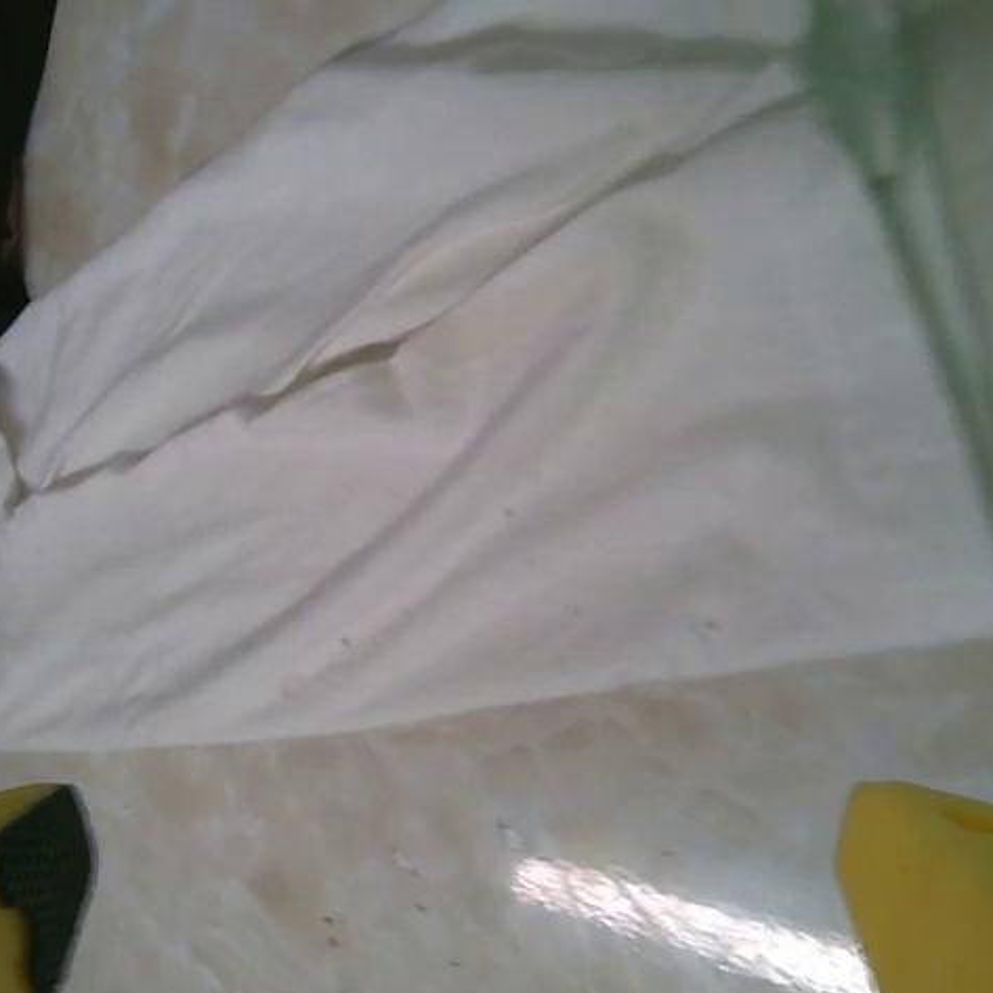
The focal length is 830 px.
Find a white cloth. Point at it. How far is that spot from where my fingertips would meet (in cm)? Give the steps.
Where the fingertips would meet: at (465, 824), depth ≈ 9.3 cm
White cloth: at (513, 383), depth ≈ 24.7 cm
Forward = object depth - fingertip depth = 24.7 - 9.3 = 15.4 cm
Right of the fingertips ≈ 1.5 cm
Down from the fingertips ≈ -7.4 cm
Total distance = √(forward² + right² + down²) = √(15.4² + 1.5² + (-7.4)²) = 17.2 cm
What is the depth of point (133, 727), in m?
0.39
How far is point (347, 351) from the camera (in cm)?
28.9
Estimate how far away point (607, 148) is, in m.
0.23
